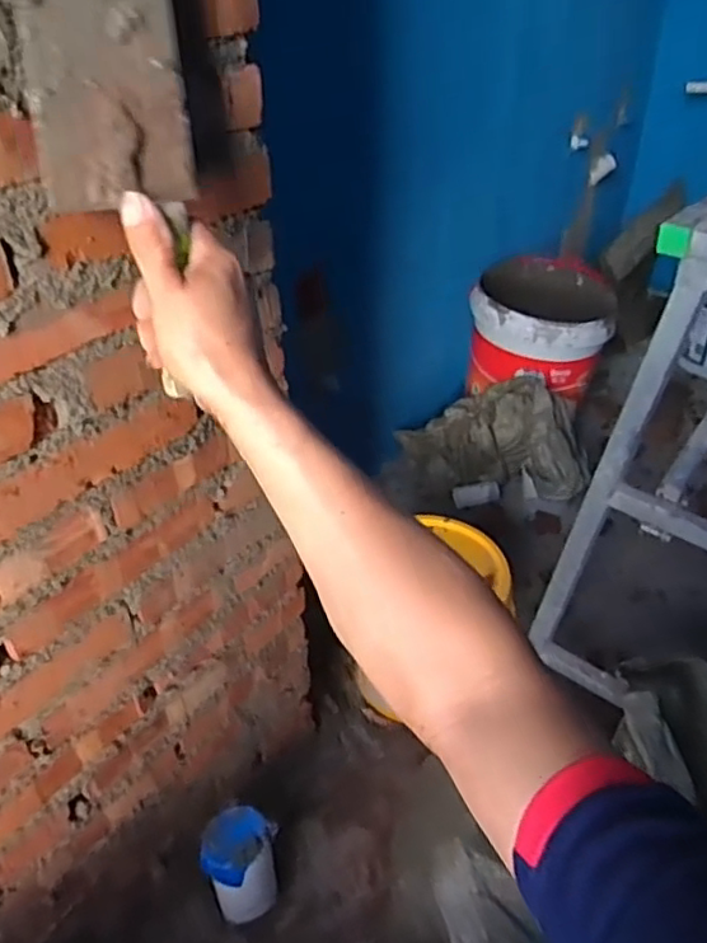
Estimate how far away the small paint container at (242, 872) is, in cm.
91.4
